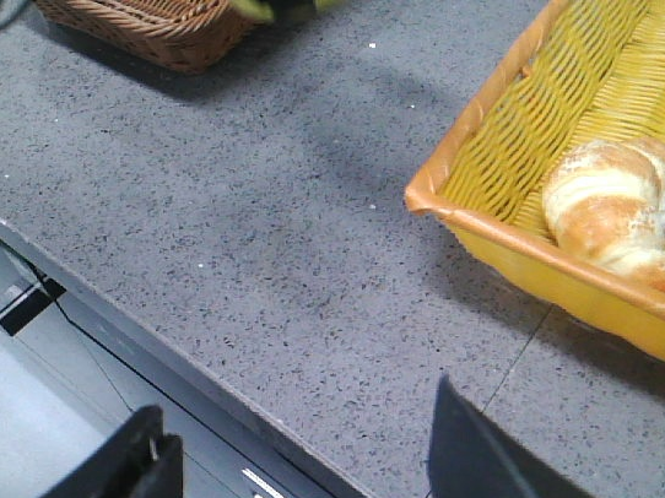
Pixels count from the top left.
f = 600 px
> The yellow basket at (x=594, y=70) — how far ahead of the fingertips along the approach axis? Tell me briefly.
Roughly 0.343m ahead of the tips.
> sideways offset the yellow basket at (x=594, y=70) vs gripper
Tell me briefly.
Maybe 0.202m right.
